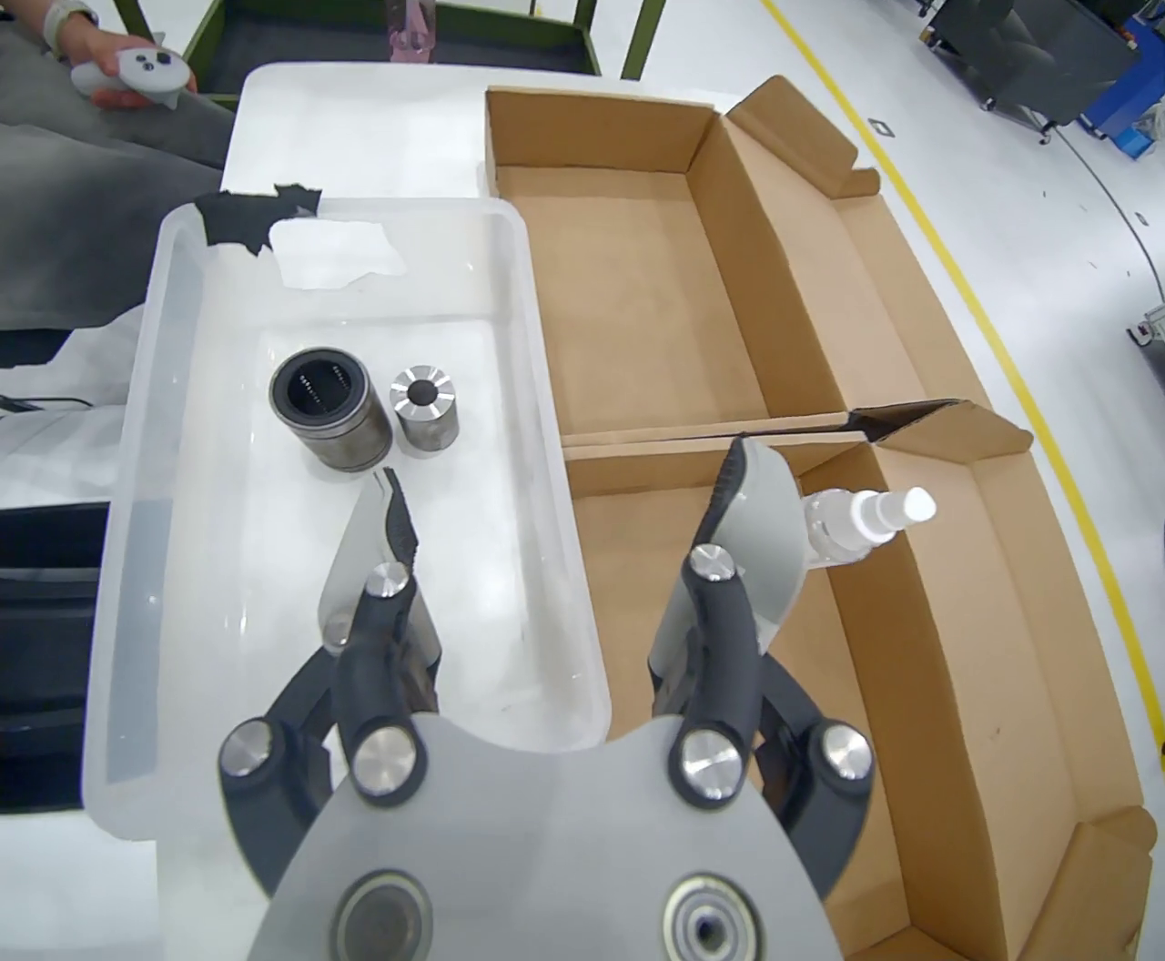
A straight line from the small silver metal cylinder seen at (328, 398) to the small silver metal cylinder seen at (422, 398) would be 6 cm long.
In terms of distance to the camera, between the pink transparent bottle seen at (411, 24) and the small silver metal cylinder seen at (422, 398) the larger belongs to the pink transparent bottle.
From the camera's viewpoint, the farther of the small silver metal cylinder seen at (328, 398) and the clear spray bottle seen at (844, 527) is the small silver metal cylinder.
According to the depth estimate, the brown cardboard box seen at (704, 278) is 40 cm from the camera.
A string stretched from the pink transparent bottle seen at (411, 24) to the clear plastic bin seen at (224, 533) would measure 80 cm.
